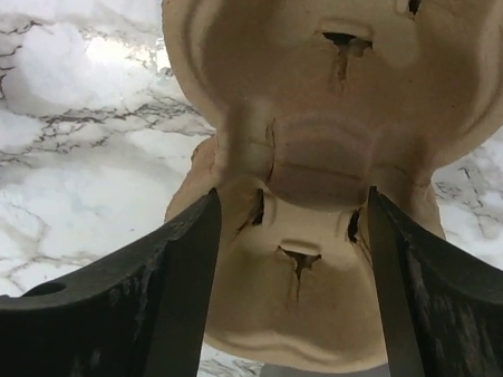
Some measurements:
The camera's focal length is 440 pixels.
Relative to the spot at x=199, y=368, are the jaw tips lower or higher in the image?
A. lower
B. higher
B. higher

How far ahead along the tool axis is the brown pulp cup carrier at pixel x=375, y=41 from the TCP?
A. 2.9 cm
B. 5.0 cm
B. 5.0 cm

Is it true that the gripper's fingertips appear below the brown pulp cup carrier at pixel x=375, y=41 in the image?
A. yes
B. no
A. yes

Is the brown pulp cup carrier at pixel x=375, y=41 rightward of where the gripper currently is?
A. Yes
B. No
A. Yes

